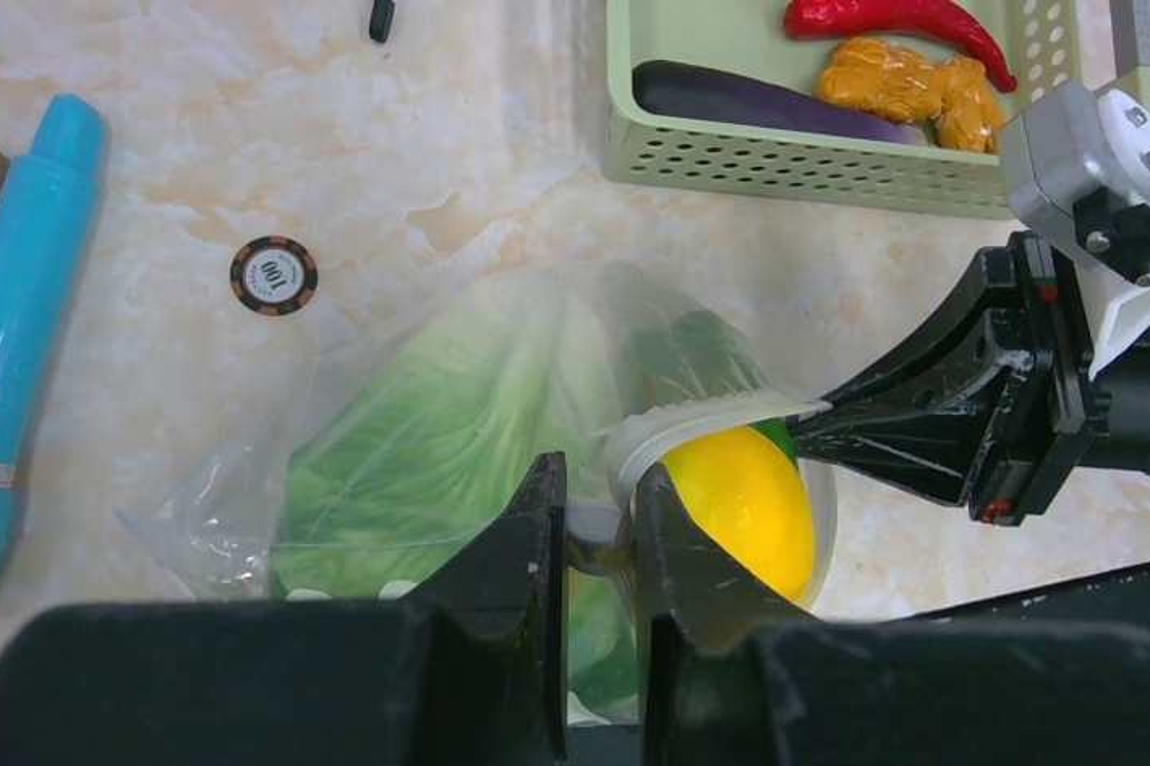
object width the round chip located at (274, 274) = 3.9 centimetres
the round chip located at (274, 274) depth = 33.8 centimetres
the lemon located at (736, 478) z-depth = 19.0 centimetres
